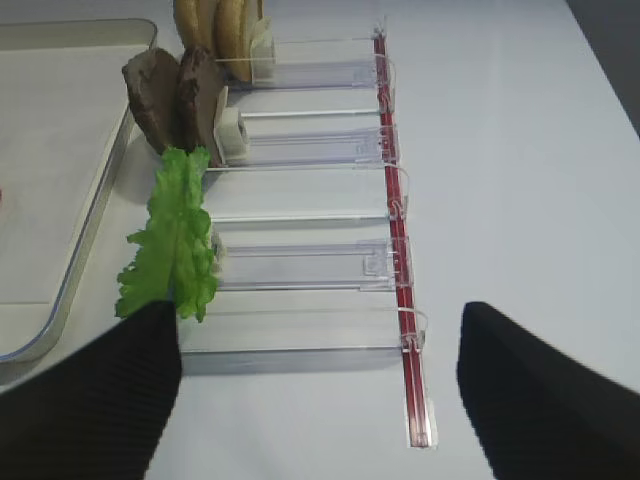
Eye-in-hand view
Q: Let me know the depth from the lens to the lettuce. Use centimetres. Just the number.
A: 26.4
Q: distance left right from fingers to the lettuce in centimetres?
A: 8.1 left
